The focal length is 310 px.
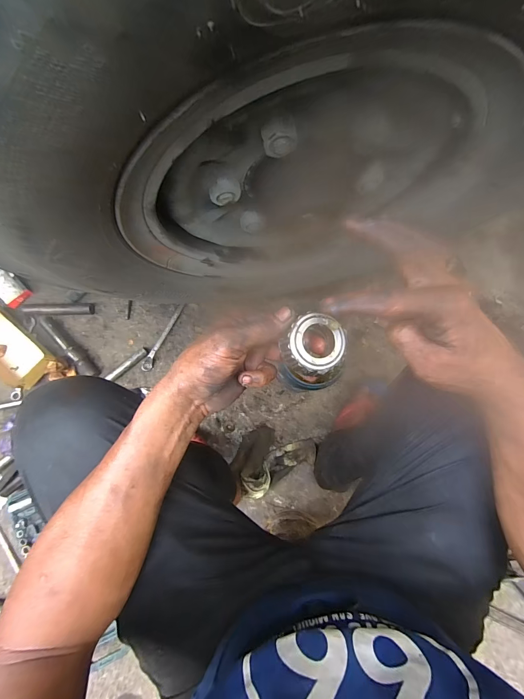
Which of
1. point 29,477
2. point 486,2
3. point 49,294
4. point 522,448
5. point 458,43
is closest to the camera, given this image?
point 486,2

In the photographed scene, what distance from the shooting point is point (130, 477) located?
261 millimetres

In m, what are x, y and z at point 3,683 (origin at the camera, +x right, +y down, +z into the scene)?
(-0.173, 0.223, 0.210)

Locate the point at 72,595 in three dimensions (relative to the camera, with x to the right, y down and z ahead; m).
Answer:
(-0.142, 0.183, 0.234)

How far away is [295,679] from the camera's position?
216 millimetres

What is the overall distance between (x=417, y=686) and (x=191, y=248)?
1.607ft

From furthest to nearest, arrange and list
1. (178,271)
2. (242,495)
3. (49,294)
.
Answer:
(49,294) → (242,495) → (178,271)

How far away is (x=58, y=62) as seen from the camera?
13.7cm

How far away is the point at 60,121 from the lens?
0.543 feet

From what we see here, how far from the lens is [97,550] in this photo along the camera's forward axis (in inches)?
9.66

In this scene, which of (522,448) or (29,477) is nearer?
(522,448)

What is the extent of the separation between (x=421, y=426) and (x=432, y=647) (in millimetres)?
189

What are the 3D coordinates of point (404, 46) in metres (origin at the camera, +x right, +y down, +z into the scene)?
(0.089, -0.188, 0.195)

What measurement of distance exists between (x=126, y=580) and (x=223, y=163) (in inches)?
15.82

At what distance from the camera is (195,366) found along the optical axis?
255 mm

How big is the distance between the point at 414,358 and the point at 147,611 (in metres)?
0.354

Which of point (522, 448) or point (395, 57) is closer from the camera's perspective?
point (395, 57)

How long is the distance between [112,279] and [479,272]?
0.835 m

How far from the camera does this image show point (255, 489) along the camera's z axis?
26.87 inches

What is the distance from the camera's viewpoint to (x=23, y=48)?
0.130m

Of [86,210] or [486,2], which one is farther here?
[86,210]

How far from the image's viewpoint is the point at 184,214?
38.1 centimetres

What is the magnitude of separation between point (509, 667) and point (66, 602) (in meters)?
0.914
